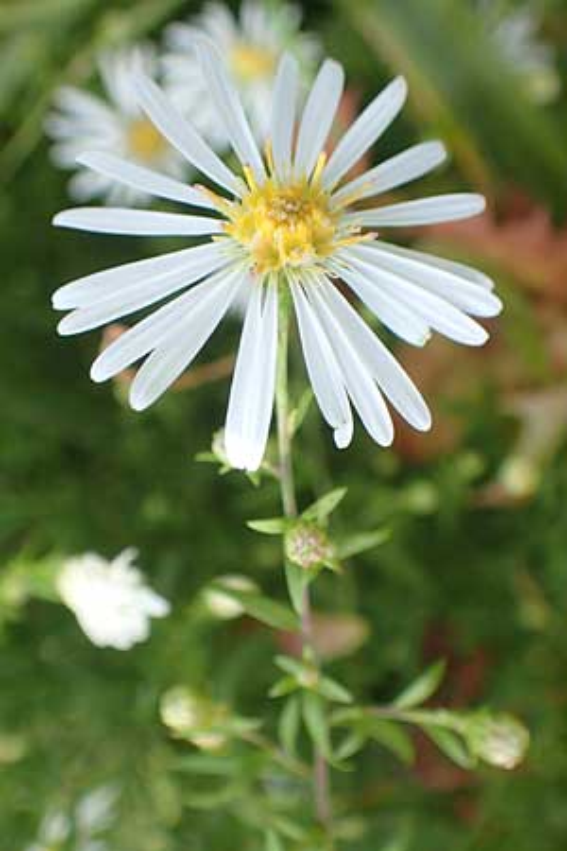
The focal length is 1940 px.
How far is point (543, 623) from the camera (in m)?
0.169
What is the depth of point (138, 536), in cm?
17.3
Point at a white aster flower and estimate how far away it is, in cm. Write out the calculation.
Location: (280, 260)
Opposite edges: (57, 222), (492, 286)
Size in the image = √((492 − 57)² + (286 − 222)²) = 440 px
Actual size ≈ 2.6 cm
Distance from the camera = focal length × actual size / size in the image = 1940 × 2.6 / 440 = 11.5 cm
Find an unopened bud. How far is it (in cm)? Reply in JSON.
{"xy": [193, 717], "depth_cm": 13.1}
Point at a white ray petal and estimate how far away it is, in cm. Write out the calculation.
Location: (254, 382)
Opposite edges: (242, 468), (271, 282)
Size in the image = √((271 − 242)² + (468 − 282)²) = 188 px
Actual size ≈ 1.1 cm
Distance from the camera = focal length × actual size / size in the image = 1940 × 1.1 / 188 = 11.4 cm
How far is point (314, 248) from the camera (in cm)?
11.9
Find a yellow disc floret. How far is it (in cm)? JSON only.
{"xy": [284, 224], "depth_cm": 11.7}
